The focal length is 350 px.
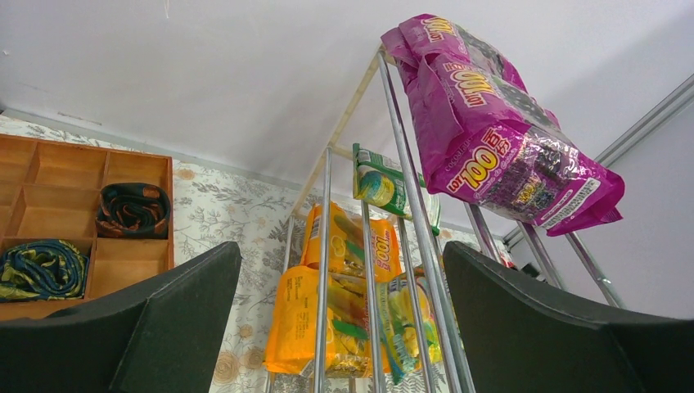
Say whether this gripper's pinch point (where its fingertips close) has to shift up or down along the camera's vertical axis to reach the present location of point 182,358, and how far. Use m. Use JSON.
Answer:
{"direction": "down", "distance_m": 0.024}

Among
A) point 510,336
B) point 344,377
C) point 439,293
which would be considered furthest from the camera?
point 344,377

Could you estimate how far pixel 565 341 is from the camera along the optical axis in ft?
0.226

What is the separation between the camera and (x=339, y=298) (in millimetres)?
477

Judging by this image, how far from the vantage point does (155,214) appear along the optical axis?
1.589ft

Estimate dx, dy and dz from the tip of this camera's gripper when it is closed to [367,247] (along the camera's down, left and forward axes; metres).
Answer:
(0.038, -0.025, 0.264)

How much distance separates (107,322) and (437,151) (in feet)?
0.721

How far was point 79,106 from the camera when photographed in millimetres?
579

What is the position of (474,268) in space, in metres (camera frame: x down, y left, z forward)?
(0.023, -0.041, 0.116)

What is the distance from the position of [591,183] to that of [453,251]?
6.91 inches

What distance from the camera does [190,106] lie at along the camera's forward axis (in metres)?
0.607

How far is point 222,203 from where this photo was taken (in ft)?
2.034

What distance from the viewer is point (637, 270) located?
2.428 ft

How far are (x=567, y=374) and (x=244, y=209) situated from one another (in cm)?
61.3

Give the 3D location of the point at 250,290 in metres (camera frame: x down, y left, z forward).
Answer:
(0.136, 0.148, 0.527)

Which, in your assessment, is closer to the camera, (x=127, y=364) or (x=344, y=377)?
(x=127, y=364)

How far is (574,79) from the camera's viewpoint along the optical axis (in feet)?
2.250

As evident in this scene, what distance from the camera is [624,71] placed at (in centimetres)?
69.1

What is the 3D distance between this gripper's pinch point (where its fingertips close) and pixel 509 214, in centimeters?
16.6

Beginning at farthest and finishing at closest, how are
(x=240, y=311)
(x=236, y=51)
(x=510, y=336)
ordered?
(x=236, y=51)
(x=240, y=311)
(x=510, y=336)

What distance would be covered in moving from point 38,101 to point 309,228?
0.488 m

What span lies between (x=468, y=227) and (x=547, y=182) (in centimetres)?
73.6

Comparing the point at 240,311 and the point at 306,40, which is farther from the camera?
the point at 306,40

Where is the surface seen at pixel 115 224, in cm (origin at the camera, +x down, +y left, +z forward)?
(3.2, 29.3, 43.9)

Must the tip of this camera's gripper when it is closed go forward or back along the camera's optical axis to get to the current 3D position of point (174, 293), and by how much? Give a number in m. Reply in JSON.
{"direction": "back", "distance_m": 0.060}

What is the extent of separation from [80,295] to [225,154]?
36.4cm

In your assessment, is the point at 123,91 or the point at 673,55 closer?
the point at 123,91
